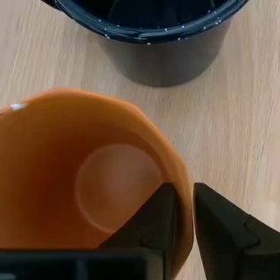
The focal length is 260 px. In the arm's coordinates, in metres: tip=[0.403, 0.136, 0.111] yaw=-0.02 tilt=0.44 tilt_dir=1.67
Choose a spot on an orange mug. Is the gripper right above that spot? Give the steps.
Orange mug: at (58, 186)
Spot straight below the gripper: (187, 192)
Offset right in the picture ~ -0.068 m
Offset up in the picture ~ 0.000 m
Picture right, in the arm's axes = (cos(yaw), sin(yaw)) = (cos(-0.02), sin(-0.02)) = (1.000, -0.020)
Picture up, in the arm's axes = (-sin(yaw), cos(yaw)) = (0.020, 1.000)
Move = offset right * picture right + offset up * picture up = -0.068 * (1.000, -0.020) + 0.000 * (0.020, 1.000) = (-0.068, 0.001) m
Target = tip + move = (0.403, 0.136) + (-0.068, 0.001) = (0.335, 0.137) m
Length of the move = sqrt((-0.068)**2 + 0.001**2) = 0.068 m
Lined up (within 0.02 m)? 0.068 >= 0.02, so no
